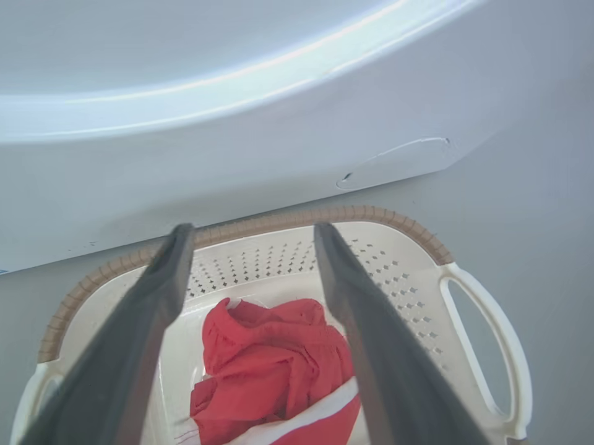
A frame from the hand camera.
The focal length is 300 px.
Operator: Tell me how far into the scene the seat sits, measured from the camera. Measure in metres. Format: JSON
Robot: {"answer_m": null}
Operator: what is distance of the point at 272,223 to the camera
Measure in metres. Format: JSON
Robot: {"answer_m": 0.235}
Operator: If I'm looking through this camera, how far away is the clothes in metres? Format: JSON
Robot: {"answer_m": 0.282}
Operator: Where in the image can you see the basket? Format: JSON
Robot: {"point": [299, 217]}
Operator: Tell me the distance from the viewpoint to the point at 413,113. Measure in metres. Format: JSON
Robot: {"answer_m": 0.226}
